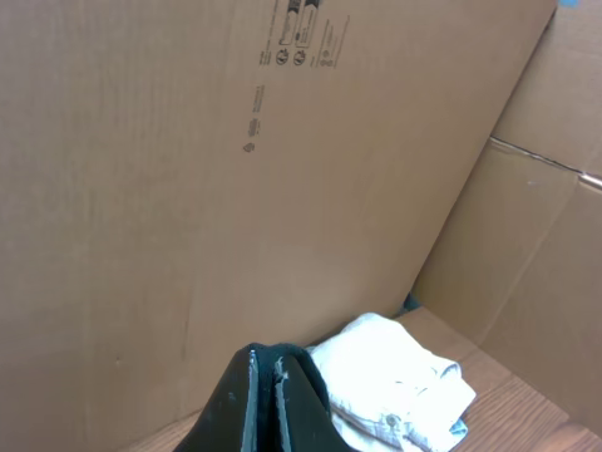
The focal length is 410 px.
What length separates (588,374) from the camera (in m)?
0.834

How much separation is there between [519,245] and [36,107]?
89.1cm

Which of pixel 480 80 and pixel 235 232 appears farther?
pixel 480 80

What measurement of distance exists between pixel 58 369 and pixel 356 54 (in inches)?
20.24

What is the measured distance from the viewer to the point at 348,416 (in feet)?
2.296

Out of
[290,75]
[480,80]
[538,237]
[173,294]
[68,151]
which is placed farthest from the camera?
[538,237]

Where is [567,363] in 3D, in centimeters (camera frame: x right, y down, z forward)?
(53.9, 27.9, 85.9)

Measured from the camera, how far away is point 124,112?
0.343 metres

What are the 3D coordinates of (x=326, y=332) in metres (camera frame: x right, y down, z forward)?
(0.053, 0.229, 0.886)

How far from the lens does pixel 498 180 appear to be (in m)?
0.888

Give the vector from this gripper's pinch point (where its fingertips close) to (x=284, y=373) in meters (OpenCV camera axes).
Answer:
(0.004, -0.005, -0.015)

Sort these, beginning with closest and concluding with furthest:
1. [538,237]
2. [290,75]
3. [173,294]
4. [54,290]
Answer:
[54,290]
[290,75]
[173,294]
[538,237]

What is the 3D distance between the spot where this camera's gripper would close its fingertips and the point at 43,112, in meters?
0.307

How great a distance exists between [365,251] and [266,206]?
0.318 metres

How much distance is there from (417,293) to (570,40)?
2.106 feet

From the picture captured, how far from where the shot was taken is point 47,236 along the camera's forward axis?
35.8 centimetres

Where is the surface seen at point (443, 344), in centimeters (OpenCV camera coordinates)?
(33.6, 28.2, 99.2)

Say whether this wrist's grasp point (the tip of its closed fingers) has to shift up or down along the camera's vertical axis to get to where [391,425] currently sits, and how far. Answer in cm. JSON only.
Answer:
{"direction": "down", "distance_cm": 29.0}

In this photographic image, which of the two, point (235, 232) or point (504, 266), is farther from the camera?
point (504, 266)

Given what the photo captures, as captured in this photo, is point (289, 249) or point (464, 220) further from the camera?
point (464, 220)

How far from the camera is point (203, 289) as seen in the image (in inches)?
21.49

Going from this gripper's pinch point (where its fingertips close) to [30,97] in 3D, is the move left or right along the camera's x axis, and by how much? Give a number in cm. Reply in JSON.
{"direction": "left", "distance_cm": 19.5}

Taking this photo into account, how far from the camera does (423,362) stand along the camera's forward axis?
797 mm

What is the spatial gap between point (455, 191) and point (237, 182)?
1.987ft

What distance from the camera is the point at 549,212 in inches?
32.48

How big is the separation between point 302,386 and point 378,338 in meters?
0.795

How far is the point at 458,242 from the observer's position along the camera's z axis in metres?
0.988
